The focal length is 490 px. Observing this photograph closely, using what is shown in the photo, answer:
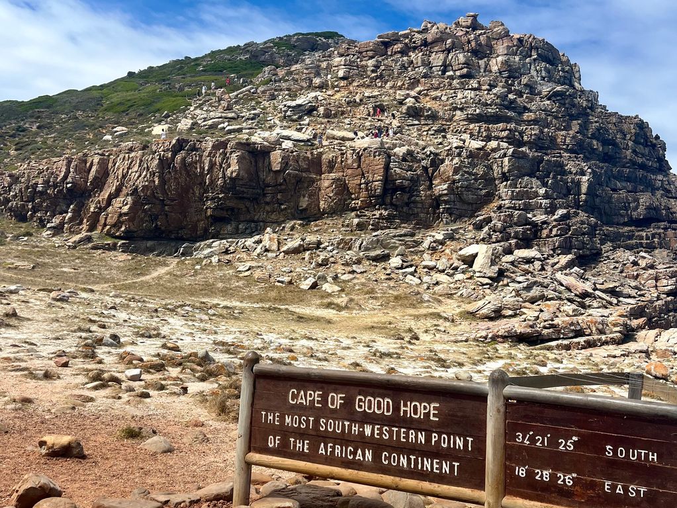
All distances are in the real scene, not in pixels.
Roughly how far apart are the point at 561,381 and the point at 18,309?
19.1 metres

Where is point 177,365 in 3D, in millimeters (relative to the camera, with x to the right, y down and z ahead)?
(-4216, 2912, 12719)

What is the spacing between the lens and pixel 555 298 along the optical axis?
106 ft

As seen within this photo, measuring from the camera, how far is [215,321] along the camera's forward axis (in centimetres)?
2280

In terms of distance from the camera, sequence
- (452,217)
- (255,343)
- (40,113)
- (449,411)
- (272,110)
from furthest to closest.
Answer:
1. (40,113)
2. (272,110)
3. (452,217)
4. (255,343)
5. (449,411)

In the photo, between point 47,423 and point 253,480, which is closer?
point 253,480

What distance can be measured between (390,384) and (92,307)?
19.7 meters

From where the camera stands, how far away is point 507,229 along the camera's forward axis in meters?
44.3

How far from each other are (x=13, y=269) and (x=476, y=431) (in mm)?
37359

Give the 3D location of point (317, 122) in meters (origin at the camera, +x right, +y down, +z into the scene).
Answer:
(-2.40, -14.88, 55.16)

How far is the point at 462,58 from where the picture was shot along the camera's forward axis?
6844 cm

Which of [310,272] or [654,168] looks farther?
[654,168]

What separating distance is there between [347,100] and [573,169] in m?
27.9

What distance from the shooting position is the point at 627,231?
5544 centimetres

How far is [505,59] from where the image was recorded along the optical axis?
70688mm

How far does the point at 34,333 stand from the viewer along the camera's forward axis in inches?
573

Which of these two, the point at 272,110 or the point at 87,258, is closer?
the point at 87,258

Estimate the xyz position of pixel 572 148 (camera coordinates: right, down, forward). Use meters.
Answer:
(29.47, -13.28, 61.28)

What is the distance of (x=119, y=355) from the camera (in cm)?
1291

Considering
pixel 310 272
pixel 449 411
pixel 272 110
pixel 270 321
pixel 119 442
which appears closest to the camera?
pixel 449 411

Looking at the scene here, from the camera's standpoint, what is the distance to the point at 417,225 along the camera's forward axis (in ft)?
154

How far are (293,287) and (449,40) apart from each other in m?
54.7

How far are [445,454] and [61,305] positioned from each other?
20.2m
